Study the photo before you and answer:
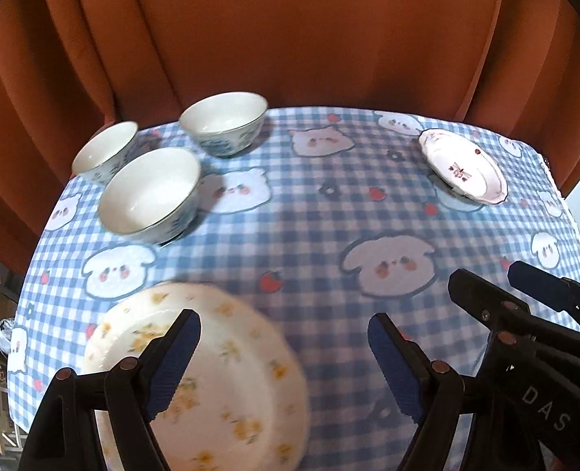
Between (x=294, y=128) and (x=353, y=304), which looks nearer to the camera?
(x=353, y=304)

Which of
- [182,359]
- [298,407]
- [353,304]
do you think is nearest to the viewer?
[182,359]

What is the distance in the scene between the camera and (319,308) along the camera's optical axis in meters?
0.233

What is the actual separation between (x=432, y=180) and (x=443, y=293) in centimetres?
18.5

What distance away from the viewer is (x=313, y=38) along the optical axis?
12.39 inches

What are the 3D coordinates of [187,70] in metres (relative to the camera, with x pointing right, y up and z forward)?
(-0.174, 0.289, 0.341)

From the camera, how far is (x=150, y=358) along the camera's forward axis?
0.227ft

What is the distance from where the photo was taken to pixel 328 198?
311 mm

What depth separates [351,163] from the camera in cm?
34.8

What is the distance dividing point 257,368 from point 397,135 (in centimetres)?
42.7

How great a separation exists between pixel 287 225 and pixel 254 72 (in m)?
0.290

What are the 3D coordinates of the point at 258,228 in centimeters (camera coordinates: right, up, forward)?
(-3.6, 0.8, 28.4)

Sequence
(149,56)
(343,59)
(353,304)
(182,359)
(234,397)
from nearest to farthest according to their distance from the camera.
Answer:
(182,359), (234,397), (353,304), (149,56), (343,59)

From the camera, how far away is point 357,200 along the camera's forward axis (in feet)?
1.015

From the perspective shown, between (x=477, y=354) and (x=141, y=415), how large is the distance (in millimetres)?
299

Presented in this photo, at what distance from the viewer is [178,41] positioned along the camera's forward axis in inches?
11.24

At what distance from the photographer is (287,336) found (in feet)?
0.715

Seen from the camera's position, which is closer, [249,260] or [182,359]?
[182,359]

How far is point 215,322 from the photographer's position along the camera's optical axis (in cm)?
18.2

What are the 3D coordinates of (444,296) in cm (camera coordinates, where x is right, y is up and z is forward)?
(17.2, -6.6, 23.5)

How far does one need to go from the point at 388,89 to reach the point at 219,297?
463mm

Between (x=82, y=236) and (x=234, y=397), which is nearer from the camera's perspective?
(x=234, y=397)

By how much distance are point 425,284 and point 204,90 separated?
0.462m
